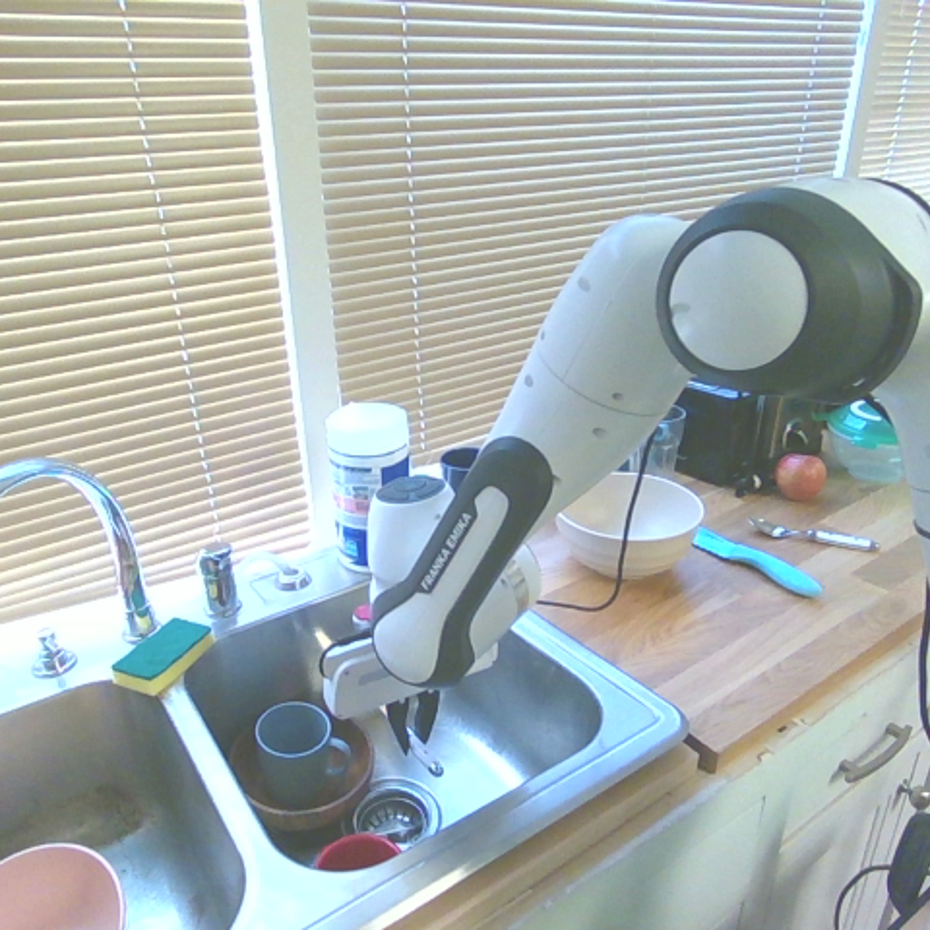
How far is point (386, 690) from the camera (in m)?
0.812
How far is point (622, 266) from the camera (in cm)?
47.6
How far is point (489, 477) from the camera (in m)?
0.547
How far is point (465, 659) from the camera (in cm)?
62.5
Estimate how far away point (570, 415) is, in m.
0.526
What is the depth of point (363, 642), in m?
0.788
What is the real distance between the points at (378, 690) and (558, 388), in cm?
42.6
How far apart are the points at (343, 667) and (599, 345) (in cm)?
43.9
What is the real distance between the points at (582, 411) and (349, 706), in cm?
43.7
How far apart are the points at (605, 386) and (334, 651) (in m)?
0.418
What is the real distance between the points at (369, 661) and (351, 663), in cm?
1.9
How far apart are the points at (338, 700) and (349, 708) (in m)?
0.020
